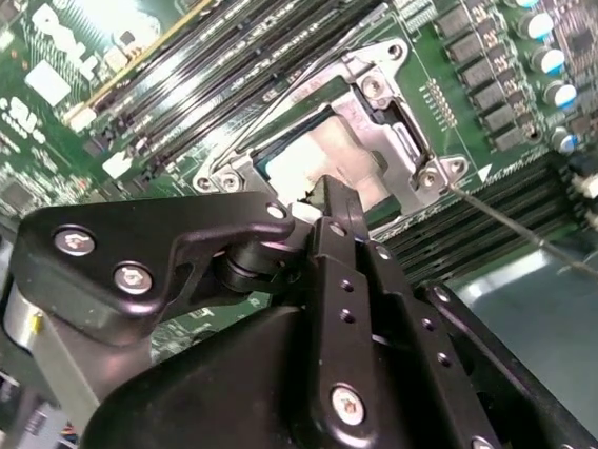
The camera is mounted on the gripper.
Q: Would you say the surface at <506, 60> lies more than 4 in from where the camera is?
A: yes
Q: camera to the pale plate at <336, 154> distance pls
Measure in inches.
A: 6.6 in
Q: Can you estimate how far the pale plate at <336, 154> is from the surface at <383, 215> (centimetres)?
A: 4.0 cm
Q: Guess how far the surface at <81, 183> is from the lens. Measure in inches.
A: 7.3 in
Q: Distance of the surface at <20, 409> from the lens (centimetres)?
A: 17.3 cm
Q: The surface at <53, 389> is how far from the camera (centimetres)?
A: 7.2 cm
